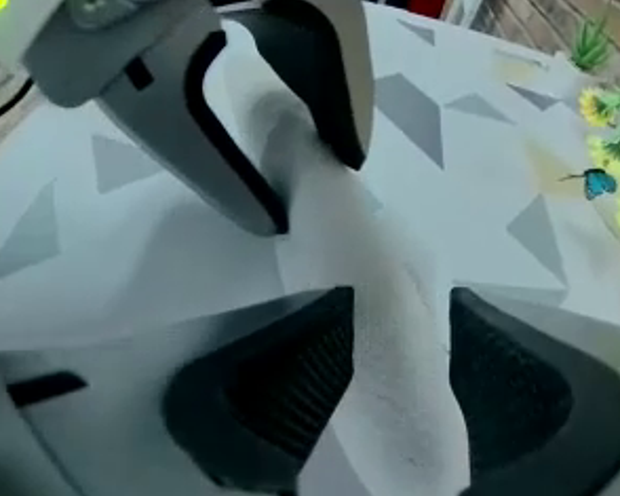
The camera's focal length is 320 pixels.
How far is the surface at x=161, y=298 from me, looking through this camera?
Approximately 6.6 inches.
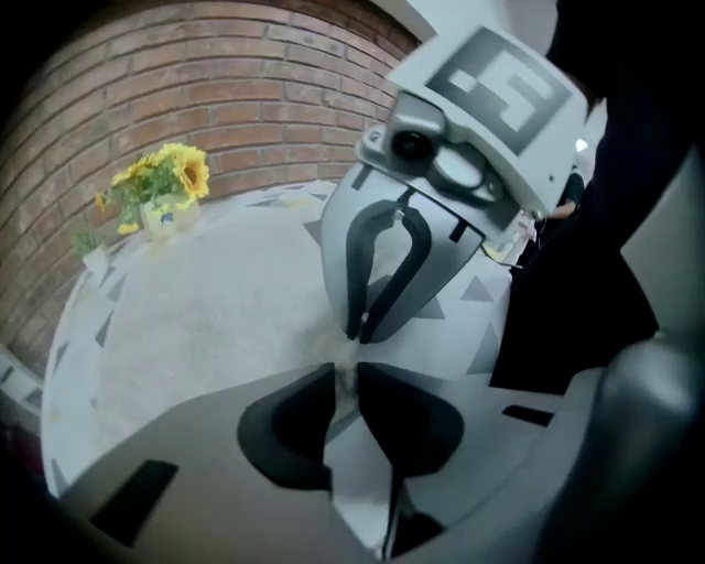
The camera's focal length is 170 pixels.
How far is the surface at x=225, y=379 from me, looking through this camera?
Approximately 3.9 inches.
